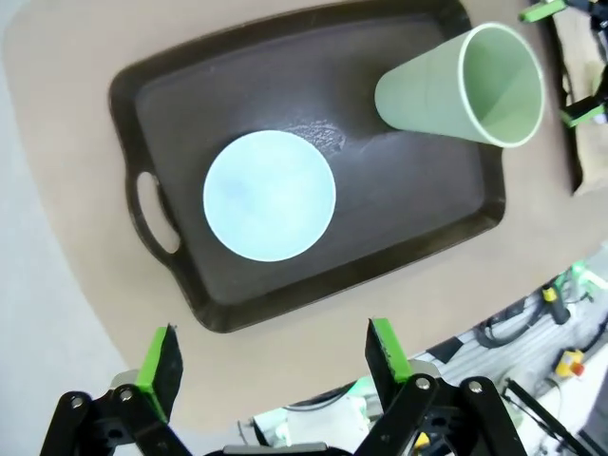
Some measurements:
Let's figure out how wide the blue bowl is. (Unit: inches)
Answer:
around 4.5 in
distance camera the blue bowl
(Unit: inches)
Answer:
around 11.6 in
How far away from the viewer does the tray sit? (Unit: inches)
Answer:
around 14.9 in
Measure the tray at column 418, row 199 to the blue bowl at column 270, row 195, straight line. (Unit: inches)
Answer:
around 7.2 in
